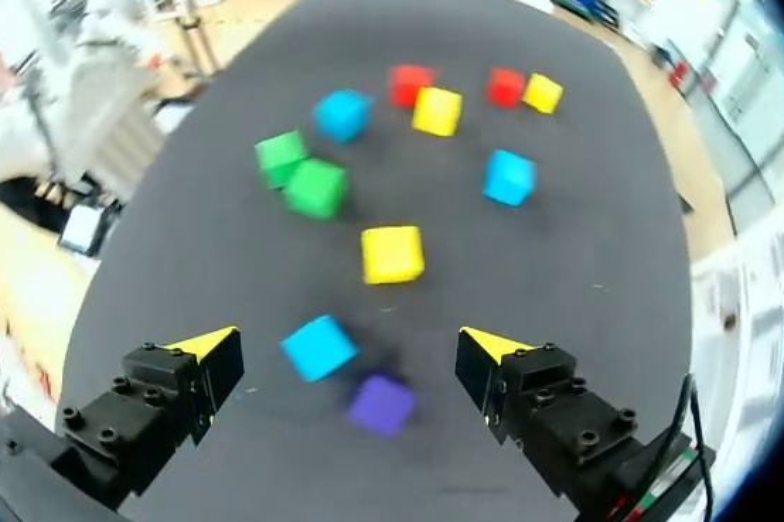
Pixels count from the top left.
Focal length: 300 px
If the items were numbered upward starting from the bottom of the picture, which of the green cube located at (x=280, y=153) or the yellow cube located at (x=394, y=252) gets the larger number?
The green cube.
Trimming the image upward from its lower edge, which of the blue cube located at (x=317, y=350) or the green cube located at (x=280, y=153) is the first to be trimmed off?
The blue cube.
